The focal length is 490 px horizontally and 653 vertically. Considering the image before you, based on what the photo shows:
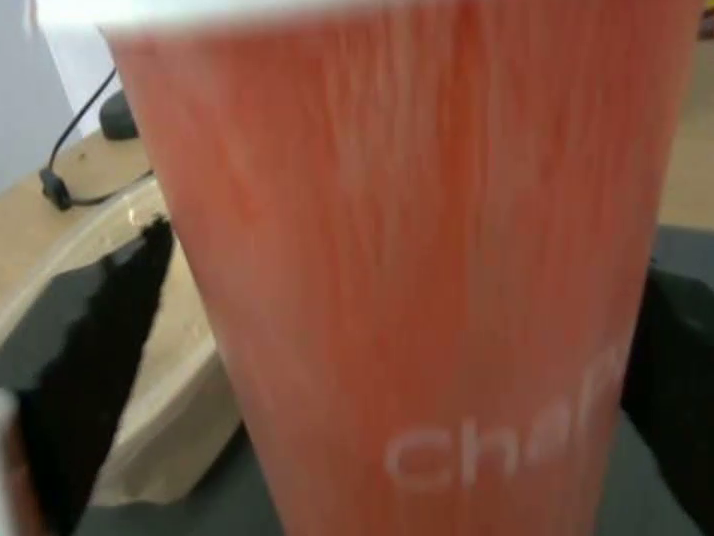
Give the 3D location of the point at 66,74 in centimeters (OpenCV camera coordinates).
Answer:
(-63.1, -31.5, 100.1)

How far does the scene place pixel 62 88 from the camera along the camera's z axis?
101.6 centimetres

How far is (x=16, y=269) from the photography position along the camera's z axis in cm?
40.5

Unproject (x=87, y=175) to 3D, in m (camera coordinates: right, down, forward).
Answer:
(-0.312, -0.080, 0.540)

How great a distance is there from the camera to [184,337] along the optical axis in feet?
0.835

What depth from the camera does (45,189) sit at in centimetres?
49.3

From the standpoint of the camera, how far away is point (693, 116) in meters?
0.371

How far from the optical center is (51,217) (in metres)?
0.469

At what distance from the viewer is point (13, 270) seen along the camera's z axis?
0.404 m

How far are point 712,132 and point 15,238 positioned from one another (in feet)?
1.938

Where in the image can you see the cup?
[434, 261]

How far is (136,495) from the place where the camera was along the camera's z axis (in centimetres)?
18.7
